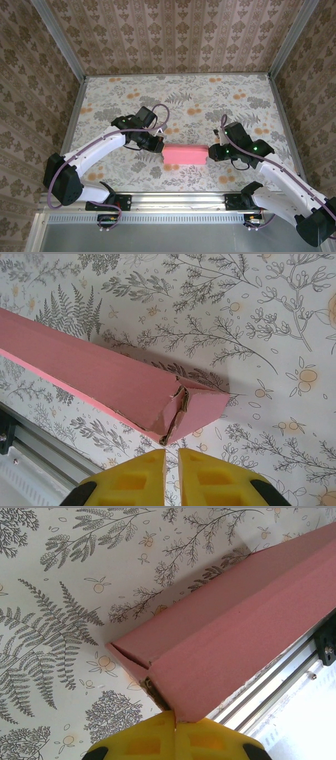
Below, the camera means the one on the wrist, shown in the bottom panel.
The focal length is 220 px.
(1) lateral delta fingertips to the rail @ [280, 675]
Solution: Probably 16 cm right.
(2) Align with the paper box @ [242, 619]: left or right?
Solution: My answer: right.
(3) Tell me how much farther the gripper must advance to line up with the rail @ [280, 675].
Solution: Looks like 20 cm.
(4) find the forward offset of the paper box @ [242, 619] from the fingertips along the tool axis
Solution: 3 cm.
